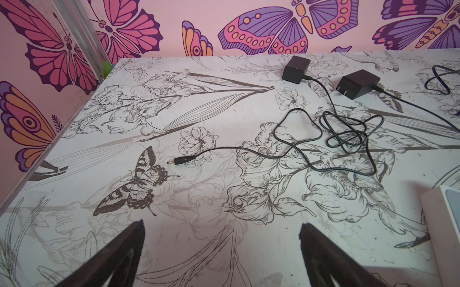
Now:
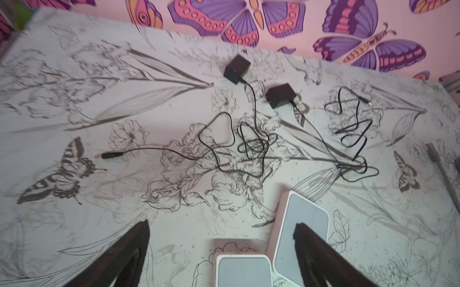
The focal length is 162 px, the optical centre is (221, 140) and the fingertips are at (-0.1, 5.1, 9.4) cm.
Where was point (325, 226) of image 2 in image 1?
out of view
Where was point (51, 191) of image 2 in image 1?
[125, 201]
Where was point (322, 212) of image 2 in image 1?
out of view
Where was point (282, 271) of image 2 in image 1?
out of view
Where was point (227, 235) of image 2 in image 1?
[359, 260]
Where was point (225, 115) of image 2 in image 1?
[297, 111]
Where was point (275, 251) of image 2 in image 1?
out of view
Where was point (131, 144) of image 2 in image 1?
[202, 148]
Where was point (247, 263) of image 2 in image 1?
out of view
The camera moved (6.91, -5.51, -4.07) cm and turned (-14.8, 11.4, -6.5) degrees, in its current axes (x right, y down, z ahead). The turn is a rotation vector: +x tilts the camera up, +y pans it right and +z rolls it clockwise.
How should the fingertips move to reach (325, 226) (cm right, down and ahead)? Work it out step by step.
In image 1: out of view, so can't triangulate
Estimated depth ~ 23.3 cm
Right of the camera ~ 15.1 cm
Down from the camera ~ 11.6 cm
From the fingertips = (right, down, depth) - fingertips = (15.1, 11.6, 23.3) - (-0.1, 5.1, 9.4) = (15.2, 6.5, 13.9) cm
Between the fingers? no
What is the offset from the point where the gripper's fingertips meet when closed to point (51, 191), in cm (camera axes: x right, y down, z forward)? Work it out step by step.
In image 1: (125, 201)
Lens distortion: small
Corrected for the turn = (125, 201) rotated by (14.8, -11.4, 6.5) degrees = (78, 148)
Disparity in y = 148 - 191 = -43 px
Pixels from centre = 148 - 140 = 8 px
Depth = (focal length * move down - pixels from centre * move ahead) / disparity = (162 * (-5.51) - 8 * (-4.07)) / (-43) = (-892.62 - (-32.56)) / (-43) = -860.06 / (-43) = 20.0 cm
Right of the camera ~ -21.0 cm
Down from the camera ~ 6.0 cm
From the fingertips = (right, down, depth) - fingertips = (-21.0, 6.0, 20.0) - (-0.1, 5.1, 9.4) = (-20.9, 0.9, 10.6) cm
Between the fingers? no
